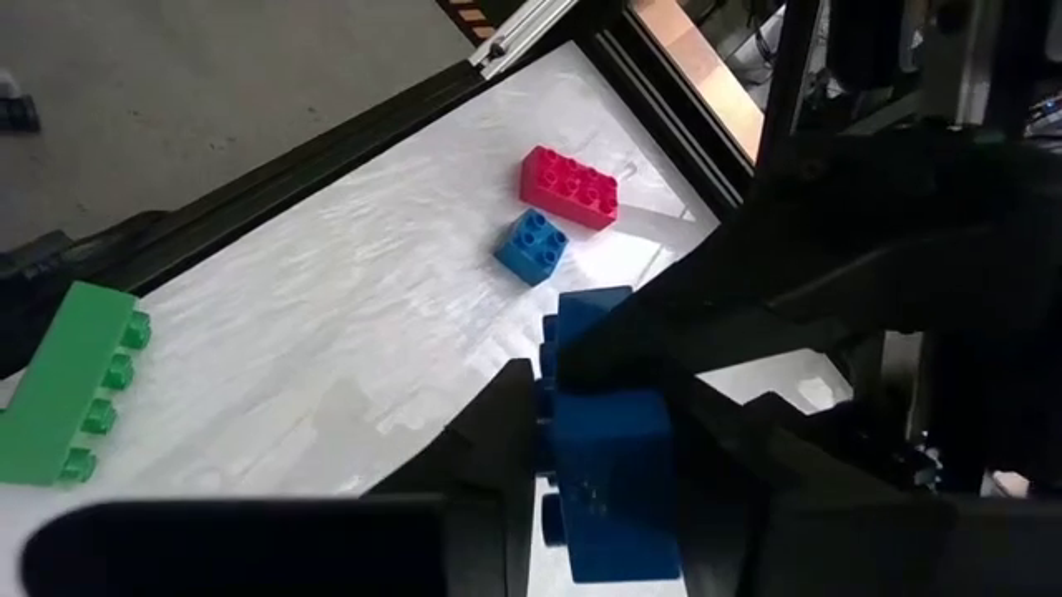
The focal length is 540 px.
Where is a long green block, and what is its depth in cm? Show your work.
Location: (60, 412)
Endpoints: (29, 483), (111, 291)
Apparent span = sqrt((111 - 29)**2 + (483 - 291)**2) = 209 px
Real span ~ 6.3 cm
Depth = focal length * real span / apparent span = 540 * 6.3 / 209 = 16.3 cm
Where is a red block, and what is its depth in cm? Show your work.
Location: (566, 188)
Endpoints: (522, 169), (617, 207)
Apparent span = sqrt((617 - 522)**2 + (207 - 169)**2) = 102 px
Real span ~ 6.7 cm
Depth = focal length * real span / apparent span = 540 * 6.7 / 102 = 35.5 cm
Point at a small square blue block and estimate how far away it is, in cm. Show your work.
Location: (528, 251)
Endpoints: (512, 272), (552, 225)
Apparent span = sqrt((552 - 512)**2 + (272 - 225)**2) = 62 px
Real span ~ 3.6 cm
Depth = focal length * real span / apparent span = 540 * 3.6 / 62 = 31.4 cm
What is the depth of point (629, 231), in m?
0.39
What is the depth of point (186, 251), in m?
0.23
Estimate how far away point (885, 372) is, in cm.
12.7
